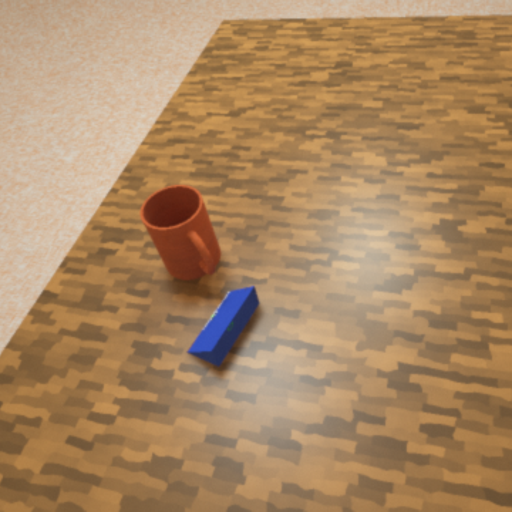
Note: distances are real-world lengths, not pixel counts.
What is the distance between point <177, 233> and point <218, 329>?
~11.9 centimetres
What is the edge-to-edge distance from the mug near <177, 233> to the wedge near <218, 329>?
~3.0 centimetres
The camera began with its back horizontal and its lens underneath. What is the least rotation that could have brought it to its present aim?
~42 degrees
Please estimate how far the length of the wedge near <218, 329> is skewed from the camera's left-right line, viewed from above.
~60 degrees
